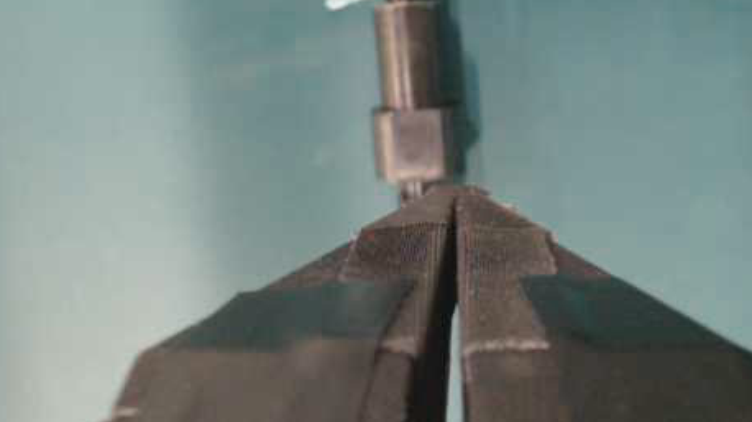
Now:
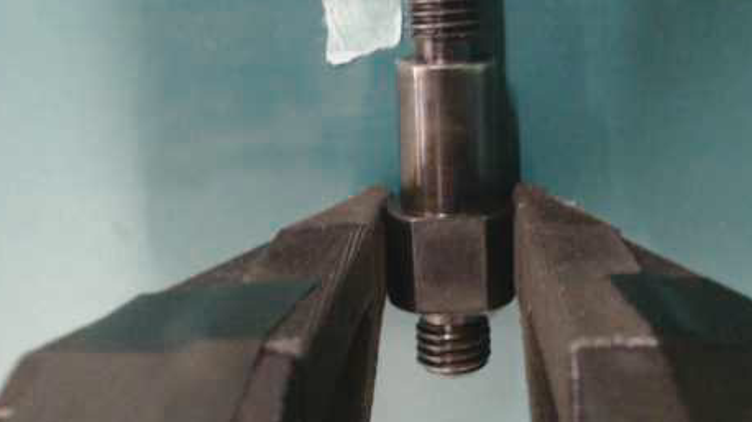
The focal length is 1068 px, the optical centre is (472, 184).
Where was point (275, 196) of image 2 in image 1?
[290, 107]
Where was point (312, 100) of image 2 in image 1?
[317, 36]
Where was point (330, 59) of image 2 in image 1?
[330, 6]
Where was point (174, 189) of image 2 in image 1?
[218, 103]
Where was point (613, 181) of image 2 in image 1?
[534, 91]
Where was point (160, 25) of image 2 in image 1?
out of view
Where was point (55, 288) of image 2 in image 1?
[130, 180]
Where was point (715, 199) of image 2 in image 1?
[608, 104]
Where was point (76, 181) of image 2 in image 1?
[147, 98]
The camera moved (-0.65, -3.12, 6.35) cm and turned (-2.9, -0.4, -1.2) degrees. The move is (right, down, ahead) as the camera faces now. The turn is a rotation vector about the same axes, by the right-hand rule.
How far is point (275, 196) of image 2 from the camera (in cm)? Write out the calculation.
In image 1: (290, 107)
Lens distortion: small
With the camera's turn undone = (290, 107) rotated by (2.9, 0.4, 1.2) degrees = (299, 49)
Disparity in y = 49 - 196 = -147 px
Pixels from centre = 49 - 184 = -135 px
Depth = (focal length * move down - pixels from centre * move ahead) / disparity = (1068 * (-3.12) - (-135) * 6.35) / (-147) = (-3332.16 - (-857.25)) / (-147) = -2474.91 / (-147) = 16.8 cm
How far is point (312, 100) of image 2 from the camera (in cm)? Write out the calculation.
In image 1: (317, 36)
Lens distortion: small
With the camera's turn undone = (317, 36) rotated by (2.9, 0.4, 1.2) degrees = (327, -23)
Disparity in y = -23 - 100 = -123 px
Pixels from centre = -23 - 184 = -207 px
Depth = (focal length * move down - pixels from centre * move ahead) / disparity = (1068 * (-3.12) - (-207) * 6.35) / (-123) = (-3332.16 - (-1314.45)) / (-123) = -2017.71 / (-123) = 16.4 cm
